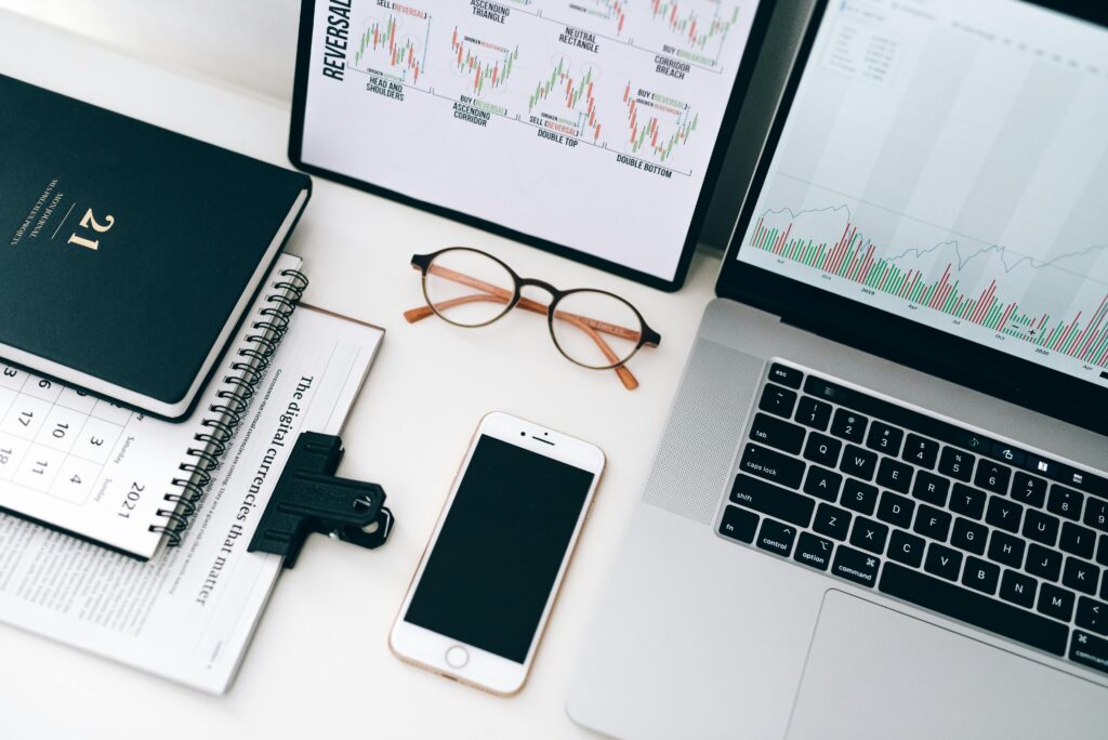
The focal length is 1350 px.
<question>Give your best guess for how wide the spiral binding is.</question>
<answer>0.6 inches</answer>
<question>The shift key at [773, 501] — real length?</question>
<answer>1.6 inches</answer>
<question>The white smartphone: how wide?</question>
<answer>2.5 inches</answer>
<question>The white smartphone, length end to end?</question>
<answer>5.0 inches</answer>
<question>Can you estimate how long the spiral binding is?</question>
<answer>5.8 inches</answer>
